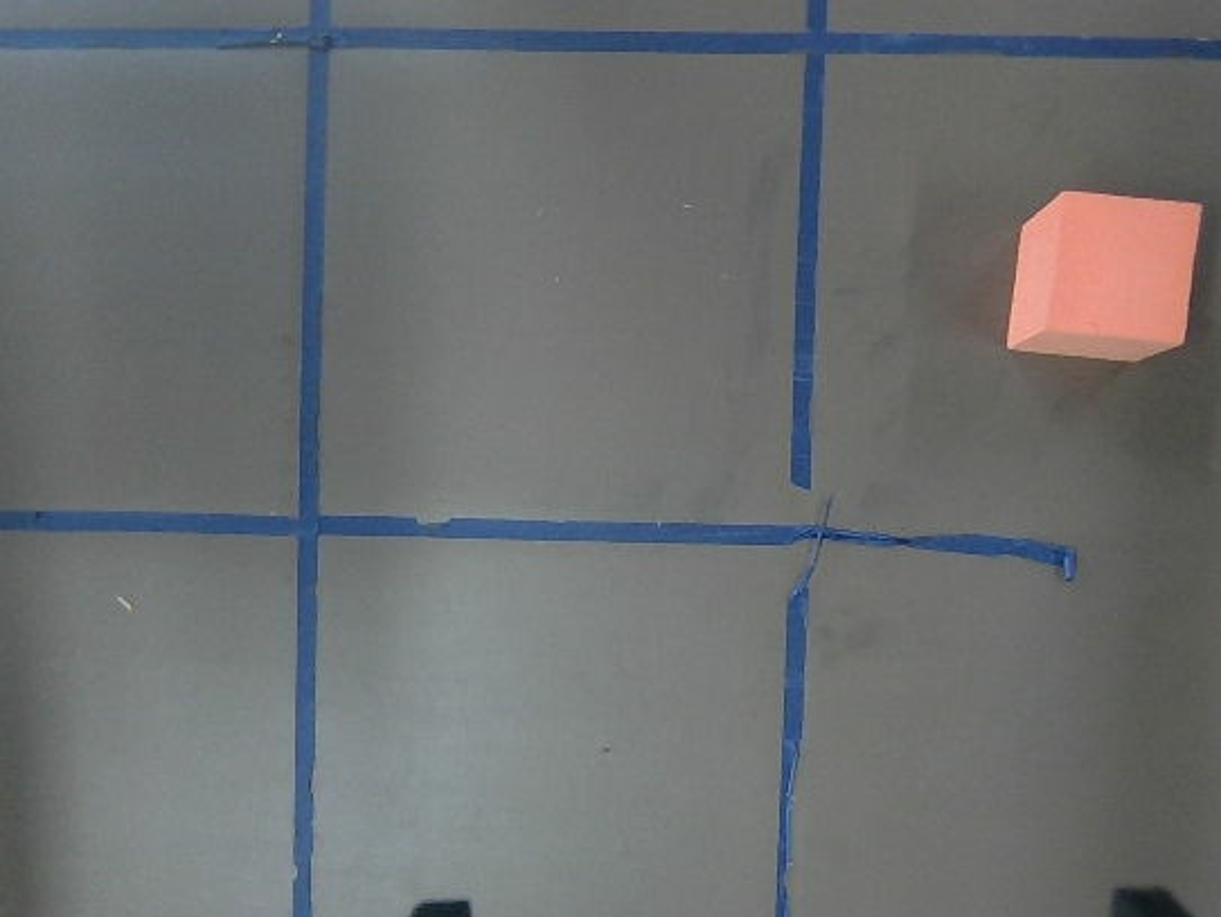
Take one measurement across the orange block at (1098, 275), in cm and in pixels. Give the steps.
True size: about 7.9 cm
Endpoints: (1015, 266), (1192, 286)
Size in the image = sqrt((1192 - 1015)^2 + (286 - 266)^2) = 178 px
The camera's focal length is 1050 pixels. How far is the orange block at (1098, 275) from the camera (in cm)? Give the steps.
Distance from the camera = focal length * true size / size in the image = 1050 * 7.9 / 178 = 46.6 cm
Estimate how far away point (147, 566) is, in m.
0.524
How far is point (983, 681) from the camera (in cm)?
51.5
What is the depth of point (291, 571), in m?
0.522
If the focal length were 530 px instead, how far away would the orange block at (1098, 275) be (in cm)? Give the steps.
Distance from the camera = focal length * true size / size in the image = 530 * 7.9 / 178 = 23.5 cm
